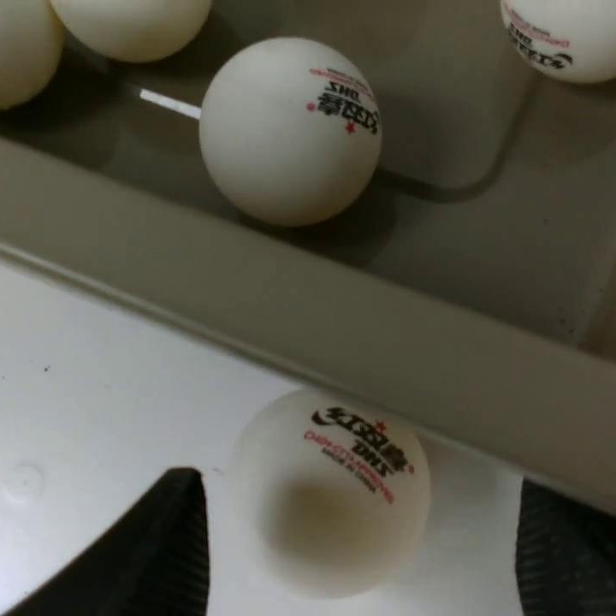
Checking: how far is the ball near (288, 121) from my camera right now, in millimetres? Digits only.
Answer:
154
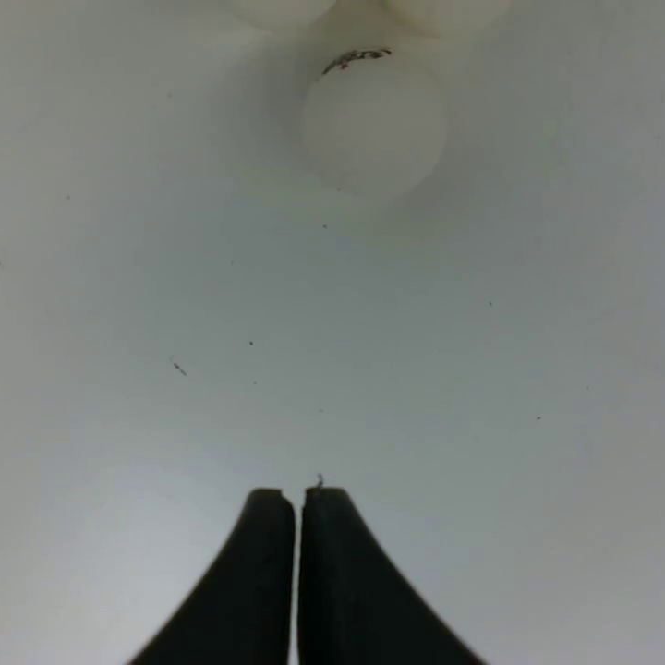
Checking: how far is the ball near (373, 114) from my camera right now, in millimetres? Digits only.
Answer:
215
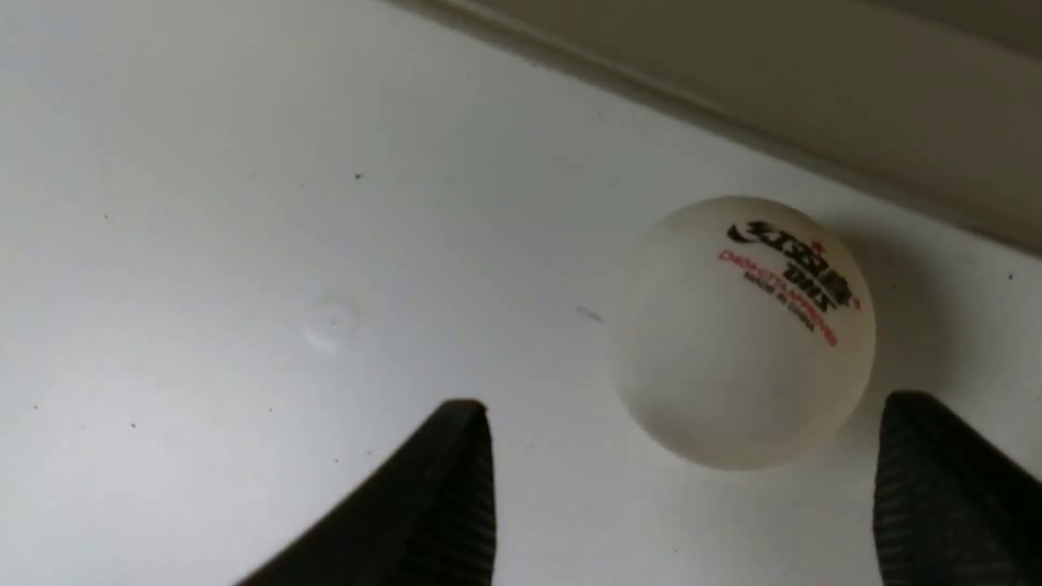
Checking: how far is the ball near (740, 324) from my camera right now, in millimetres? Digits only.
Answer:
126
